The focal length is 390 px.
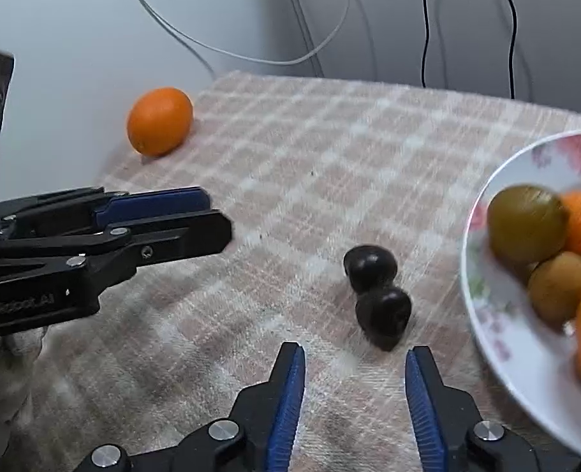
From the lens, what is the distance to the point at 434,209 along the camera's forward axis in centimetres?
20.9

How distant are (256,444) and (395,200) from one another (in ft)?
0.583

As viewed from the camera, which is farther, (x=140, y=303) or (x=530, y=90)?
(x=530, y=90)

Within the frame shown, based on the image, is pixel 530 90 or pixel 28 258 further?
pixel 530 90

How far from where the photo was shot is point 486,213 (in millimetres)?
143

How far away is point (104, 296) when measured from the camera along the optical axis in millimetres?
259

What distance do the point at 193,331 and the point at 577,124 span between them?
0.287 m

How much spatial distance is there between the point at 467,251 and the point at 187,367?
14.6 cm

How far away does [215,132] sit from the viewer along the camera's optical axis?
14.69 inches

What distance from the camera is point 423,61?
478mm

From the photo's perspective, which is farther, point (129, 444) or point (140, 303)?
point (140, 303)

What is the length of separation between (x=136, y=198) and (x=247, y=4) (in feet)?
1.387

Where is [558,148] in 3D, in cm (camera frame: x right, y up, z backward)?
(13.6, 4.8, -16.4)

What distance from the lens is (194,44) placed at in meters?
0.451

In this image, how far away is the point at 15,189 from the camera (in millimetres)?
341

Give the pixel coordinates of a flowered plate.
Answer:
(475,287)

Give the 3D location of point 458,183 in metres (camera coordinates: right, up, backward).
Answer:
(0.098, 0.032, -0.216)

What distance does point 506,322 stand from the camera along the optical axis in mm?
125
